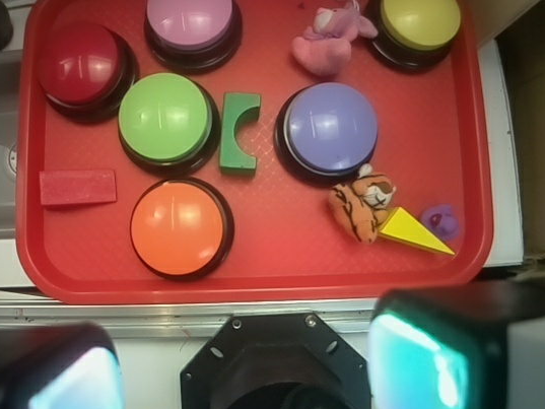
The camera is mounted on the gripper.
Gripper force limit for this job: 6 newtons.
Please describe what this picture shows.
A camera looks down past a gripper at a red tray with colorful round push buttons, a few blocks and some small plush toys.

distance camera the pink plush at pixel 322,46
Depth: 11.2in.

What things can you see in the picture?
Round colored buttons, blocks, small plush toys, red tray

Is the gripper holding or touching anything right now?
No, the gripper isn't holding or touching anything.

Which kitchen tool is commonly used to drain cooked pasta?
A colander

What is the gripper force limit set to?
The gripper force limit is set to 6 newtons.

